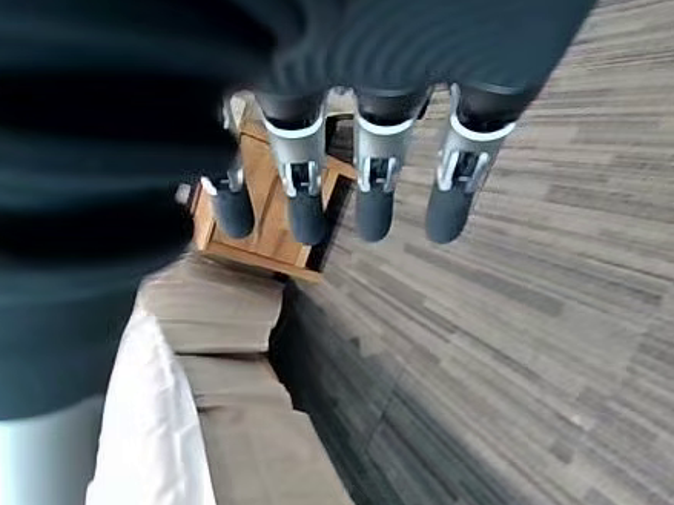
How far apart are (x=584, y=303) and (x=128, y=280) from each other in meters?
0.792

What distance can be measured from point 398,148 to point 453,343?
2.794ft

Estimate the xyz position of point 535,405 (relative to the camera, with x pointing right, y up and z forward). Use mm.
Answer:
(309, -241, 758)

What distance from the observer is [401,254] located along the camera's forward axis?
1.192 metres

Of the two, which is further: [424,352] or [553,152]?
[424,352]

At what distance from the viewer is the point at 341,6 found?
6.6 cm

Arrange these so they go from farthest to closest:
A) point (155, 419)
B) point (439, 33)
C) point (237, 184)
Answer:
point (155, 419), point (237, 184), point (439, 33)

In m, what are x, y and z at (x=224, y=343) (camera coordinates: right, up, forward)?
(-0.245, -0.197, 1.028)

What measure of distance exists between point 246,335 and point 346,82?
3.569ft

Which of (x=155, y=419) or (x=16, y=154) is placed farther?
(x=155, y=419)

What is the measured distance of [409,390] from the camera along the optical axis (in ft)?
3.343

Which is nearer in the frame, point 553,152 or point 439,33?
point 439,33

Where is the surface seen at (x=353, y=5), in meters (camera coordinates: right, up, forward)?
(0.002, 0.031, 0.067)

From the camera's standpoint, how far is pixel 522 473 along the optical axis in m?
0.737

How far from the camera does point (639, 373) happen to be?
2.126ft

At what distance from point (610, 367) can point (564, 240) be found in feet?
0.725

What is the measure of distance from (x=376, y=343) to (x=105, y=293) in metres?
1.133

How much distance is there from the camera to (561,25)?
3.02 inches

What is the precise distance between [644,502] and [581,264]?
0.341 m

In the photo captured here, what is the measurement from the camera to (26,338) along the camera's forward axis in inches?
2.39

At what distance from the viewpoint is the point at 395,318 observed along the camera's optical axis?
1.136 meters

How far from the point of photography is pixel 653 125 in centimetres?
75.0

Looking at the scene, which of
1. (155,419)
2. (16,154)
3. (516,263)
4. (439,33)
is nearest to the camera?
(16,154)
